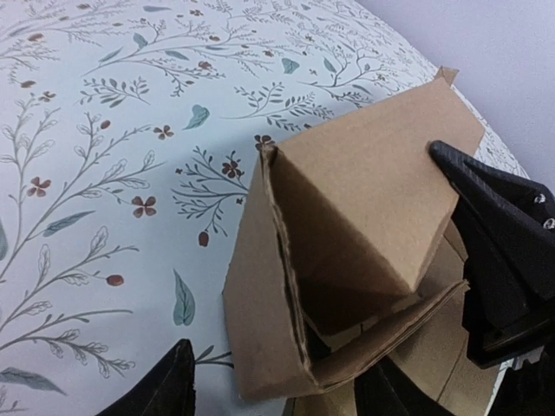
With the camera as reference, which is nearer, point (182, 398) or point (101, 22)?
point (182, 398)

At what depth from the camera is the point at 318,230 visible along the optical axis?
0.078 metres

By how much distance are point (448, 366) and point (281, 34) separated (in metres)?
0.362

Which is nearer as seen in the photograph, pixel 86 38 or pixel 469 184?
pixel 469 184

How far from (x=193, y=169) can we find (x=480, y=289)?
0.525ft

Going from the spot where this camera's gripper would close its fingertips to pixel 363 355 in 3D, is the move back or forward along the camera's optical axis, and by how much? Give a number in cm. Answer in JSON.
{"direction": "back", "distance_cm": 1.8}

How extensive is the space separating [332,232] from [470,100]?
2.199 ft

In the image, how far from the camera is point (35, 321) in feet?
0.308

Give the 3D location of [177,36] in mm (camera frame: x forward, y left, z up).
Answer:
(235, 91, 155)

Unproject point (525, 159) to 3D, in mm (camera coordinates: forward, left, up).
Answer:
(481, -550, 98)

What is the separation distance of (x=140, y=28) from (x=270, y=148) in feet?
0.814

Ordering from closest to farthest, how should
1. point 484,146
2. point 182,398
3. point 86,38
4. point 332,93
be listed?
1. point 182,398
2. point 86,38
3. point 332,93
4. point 484,146

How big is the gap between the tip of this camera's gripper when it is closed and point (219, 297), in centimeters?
5.1

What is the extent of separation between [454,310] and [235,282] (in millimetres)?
175

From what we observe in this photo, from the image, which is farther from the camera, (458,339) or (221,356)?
(458,339)

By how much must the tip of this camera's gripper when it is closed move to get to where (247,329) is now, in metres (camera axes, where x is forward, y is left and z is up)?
(0.004, 0.010, 0.009)

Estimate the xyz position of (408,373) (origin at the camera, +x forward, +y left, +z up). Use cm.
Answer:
(14.5, -8.0, -10.1)

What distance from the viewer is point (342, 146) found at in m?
0.085

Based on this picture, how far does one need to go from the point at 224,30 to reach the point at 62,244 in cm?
25.6

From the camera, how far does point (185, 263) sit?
13.7cm

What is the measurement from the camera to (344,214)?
7.2cm

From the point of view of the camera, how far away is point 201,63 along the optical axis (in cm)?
22.5

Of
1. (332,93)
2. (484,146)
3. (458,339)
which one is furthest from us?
(484,146)

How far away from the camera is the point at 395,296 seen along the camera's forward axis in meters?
0.070

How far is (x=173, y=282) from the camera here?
0.131m

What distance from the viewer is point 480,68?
492 mm

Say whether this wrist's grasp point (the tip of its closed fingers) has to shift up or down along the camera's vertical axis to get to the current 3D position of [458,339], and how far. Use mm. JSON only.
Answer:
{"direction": "down", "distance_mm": 46}
